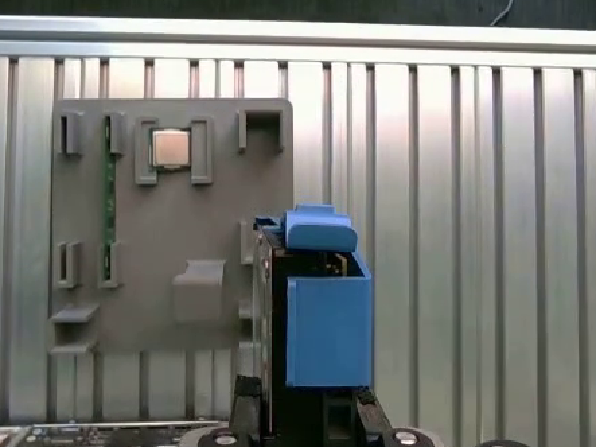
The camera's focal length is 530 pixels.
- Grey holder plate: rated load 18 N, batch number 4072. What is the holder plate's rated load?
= The grey holder plate's rated load is 18 N.
- Which one is farther, camera-wise: the thing at [326, 314] or the table at [514, 248]?
= table
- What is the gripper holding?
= It appears to be holding a black part with a blue plastic housing.
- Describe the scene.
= A grey plastic holder lies on a ribbed, silver metal surface, with a square chip and a thin green board slotted into it. In front of it, a gripper at the bottom of the view has a black and blue part between its fingers.
- Tell me the width of the square chip at [171, 150] in the real world. [cm] Digits only.
= 2.9
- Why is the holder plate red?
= It isn't red; it's grey.
